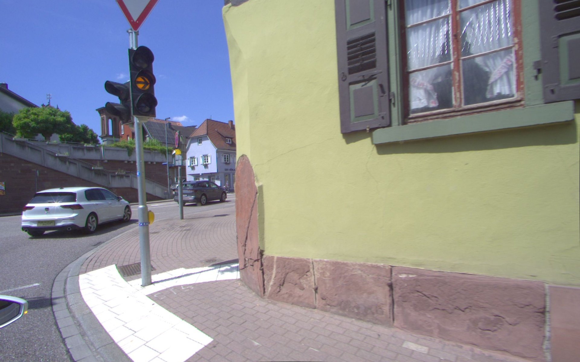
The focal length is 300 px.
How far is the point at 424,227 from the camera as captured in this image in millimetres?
2594

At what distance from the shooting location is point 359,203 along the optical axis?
290cm

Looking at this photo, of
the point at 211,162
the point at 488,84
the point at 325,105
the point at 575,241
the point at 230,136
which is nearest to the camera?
the point at 575,241

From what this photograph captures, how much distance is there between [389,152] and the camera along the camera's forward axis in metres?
2.75

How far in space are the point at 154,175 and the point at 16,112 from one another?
16.6m

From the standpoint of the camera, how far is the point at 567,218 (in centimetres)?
210

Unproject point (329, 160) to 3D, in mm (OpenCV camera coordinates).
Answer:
(404, -256, 3053)

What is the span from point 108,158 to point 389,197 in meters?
31.9

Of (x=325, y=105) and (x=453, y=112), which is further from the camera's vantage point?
(x=325, y=105)

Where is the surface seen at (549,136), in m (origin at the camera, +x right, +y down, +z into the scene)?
(1.87, -0.35, 2.15)

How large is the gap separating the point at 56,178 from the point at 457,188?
2854 cm

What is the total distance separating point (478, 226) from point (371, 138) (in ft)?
3.76

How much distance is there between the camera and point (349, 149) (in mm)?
2929

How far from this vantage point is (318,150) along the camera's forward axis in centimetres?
311

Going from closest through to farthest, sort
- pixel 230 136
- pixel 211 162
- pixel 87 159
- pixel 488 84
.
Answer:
1. pixel 488 84
2. pixel 87 159
3. pixel 211 162
4. pixel 230 136

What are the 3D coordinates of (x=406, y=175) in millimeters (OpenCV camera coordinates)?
(1047, -99, 2678)

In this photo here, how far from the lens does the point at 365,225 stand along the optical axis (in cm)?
287

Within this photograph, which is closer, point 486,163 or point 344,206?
point 486,163

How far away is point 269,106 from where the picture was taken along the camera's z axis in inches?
135

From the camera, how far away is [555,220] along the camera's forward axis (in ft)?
7.03

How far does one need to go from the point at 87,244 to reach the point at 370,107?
8.26 metres

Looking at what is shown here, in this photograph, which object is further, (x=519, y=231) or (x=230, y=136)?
(x=230, y=136)

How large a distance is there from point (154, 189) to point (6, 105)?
64.3ft
